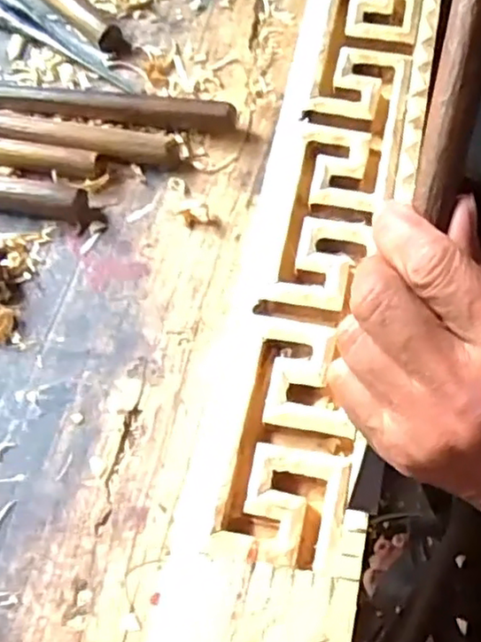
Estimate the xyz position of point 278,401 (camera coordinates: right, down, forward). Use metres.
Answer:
(0.019, 0.037, 0.301)

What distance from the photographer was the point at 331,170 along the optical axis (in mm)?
355

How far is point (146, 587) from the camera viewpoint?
0.987 ft

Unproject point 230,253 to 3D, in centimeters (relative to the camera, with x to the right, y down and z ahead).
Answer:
(-0.4, -3.7, 37.4)

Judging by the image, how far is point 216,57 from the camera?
1.432ft

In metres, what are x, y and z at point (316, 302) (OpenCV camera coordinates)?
(0.039, -0.008, 0.323)

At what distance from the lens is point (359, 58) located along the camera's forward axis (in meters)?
0.39

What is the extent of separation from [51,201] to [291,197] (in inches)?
5.26

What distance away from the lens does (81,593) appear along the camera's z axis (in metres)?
0.30

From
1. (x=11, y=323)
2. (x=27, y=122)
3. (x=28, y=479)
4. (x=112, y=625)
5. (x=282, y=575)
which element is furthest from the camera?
(x=27, y=122)

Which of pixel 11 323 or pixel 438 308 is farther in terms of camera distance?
pixel 11 323

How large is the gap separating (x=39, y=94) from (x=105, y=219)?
0.309 ft

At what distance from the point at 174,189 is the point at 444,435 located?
23.3cm

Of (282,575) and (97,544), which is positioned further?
(97,544)

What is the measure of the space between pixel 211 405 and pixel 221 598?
9.5 cm

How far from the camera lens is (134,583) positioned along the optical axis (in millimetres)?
302

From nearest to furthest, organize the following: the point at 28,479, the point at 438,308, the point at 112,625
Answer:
the point at 438,308, the point at 112,625, the point at 28,479

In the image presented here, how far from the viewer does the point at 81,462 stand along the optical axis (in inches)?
12.99

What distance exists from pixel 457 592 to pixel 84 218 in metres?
0.31

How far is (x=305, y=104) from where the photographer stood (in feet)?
1.24

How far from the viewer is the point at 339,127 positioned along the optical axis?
0.37 metres

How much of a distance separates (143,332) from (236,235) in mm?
77
